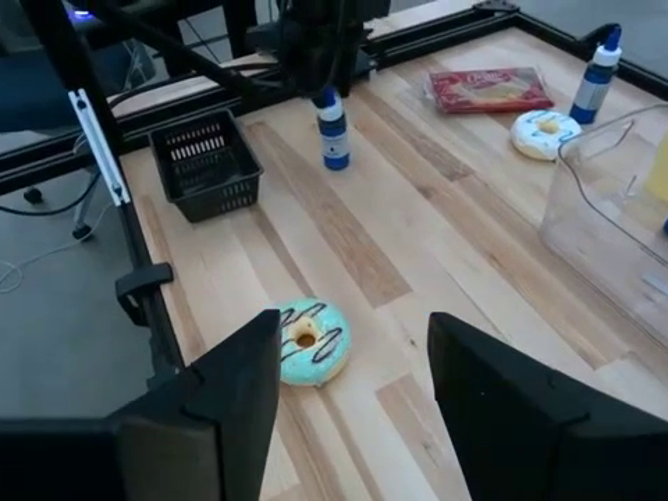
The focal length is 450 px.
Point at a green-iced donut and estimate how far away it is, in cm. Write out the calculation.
Location: (315, 327)
Edges: (315, 299), (315, 384)
Apparent span = 384 - 299 = 85 px
Physical span ≈ 7.8 cm
Distance = focal length × physical span / apparent span = 450 × 7.8 / 85 = 41.3 cm
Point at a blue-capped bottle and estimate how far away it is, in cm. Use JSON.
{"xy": [330, 110], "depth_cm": 53.1}
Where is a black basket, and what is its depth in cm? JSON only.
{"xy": [209, 167], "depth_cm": 61.1}
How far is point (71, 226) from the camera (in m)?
1.934
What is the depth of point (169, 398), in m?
0.064
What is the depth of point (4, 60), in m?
1.727
